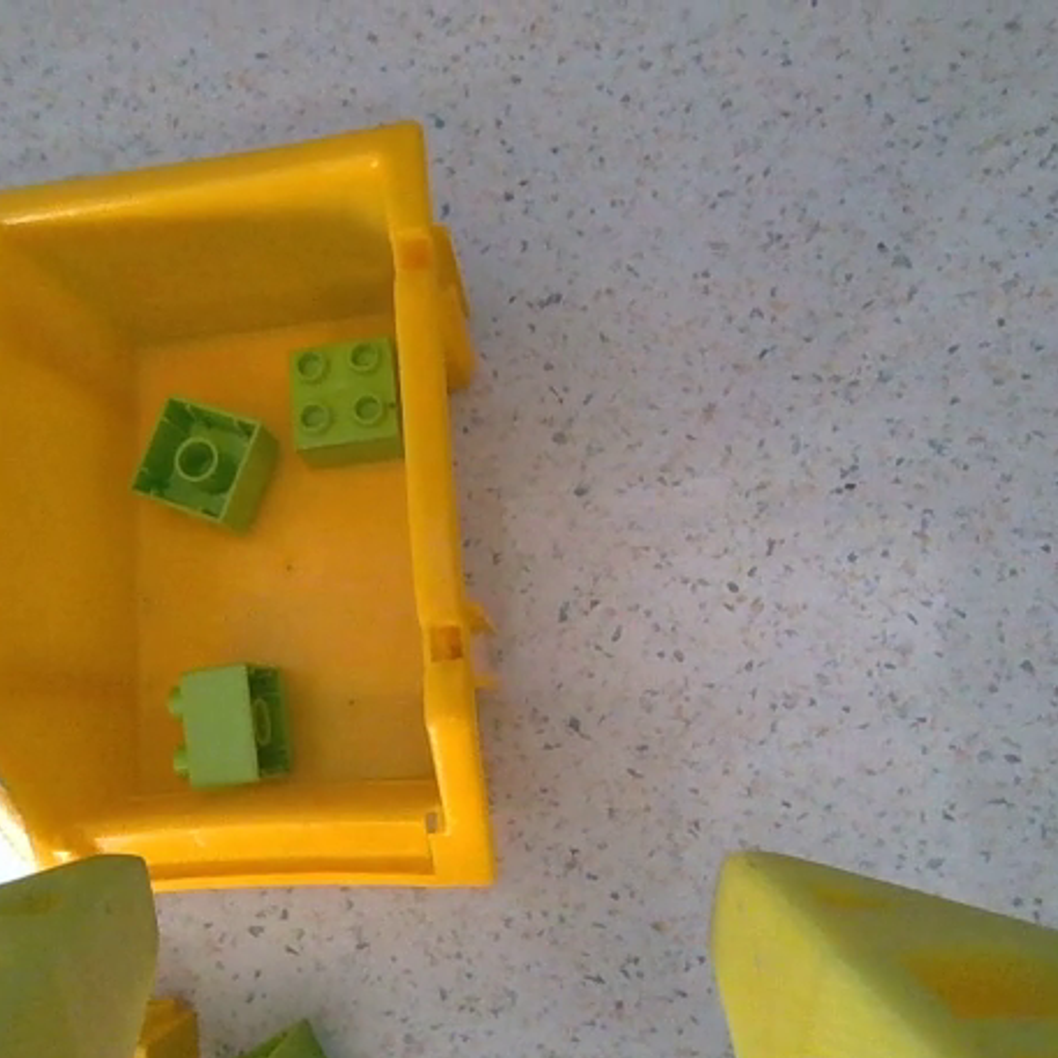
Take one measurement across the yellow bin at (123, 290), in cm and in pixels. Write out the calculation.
True size ≈ 18.0 cm
Edges: (197, 162), (220, 884)
Size in pixels = √((220 − 197)² + (884 − 162)²) = 722 px
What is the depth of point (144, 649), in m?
0.279
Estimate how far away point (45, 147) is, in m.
0.323
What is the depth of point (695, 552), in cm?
25.8
